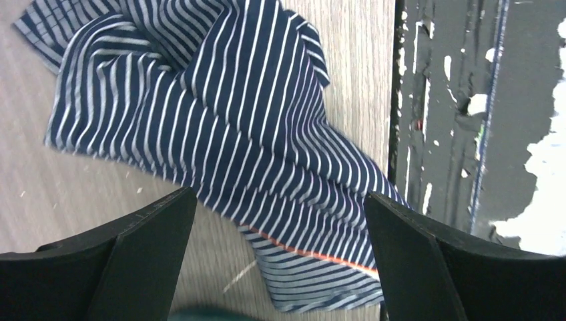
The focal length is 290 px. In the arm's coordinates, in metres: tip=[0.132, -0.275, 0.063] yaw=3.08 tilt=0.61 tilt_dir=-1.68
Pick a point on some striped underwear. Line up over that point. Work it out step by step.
Striped underwear: pixel (193, 77)
Going straight down, the gripper lands at: (277, 189)
Offset right in the picture ≈ -0.040 m
Offset up in the picture ≈ 0.060 m
Picture right, in the arm's axes = (cos(yaw), sin(yaw)) = (cos(3.08), sin(3.08)) = (-0.998, 0.062)
Picture up, in the arm's axes = (-sin(yaw), cos(yaw)) = (-0.062, -0.998)
Move = offset right × picture right + offset up × picture up = -0.040 × (-0.998, 0.062) + 0.060 × (-0.062, -0.998) = (0.036, -0.062) m
Goal = tip + move = (0.132, -0.275) + (0.036, -0.062) = (0.168, -0.337) m
Length of the move = √(0.036² + (-0.062)²) = 0.072 m
Lined up before the move (within 0.02 m)? 0.072 ≥ 0.02, so no
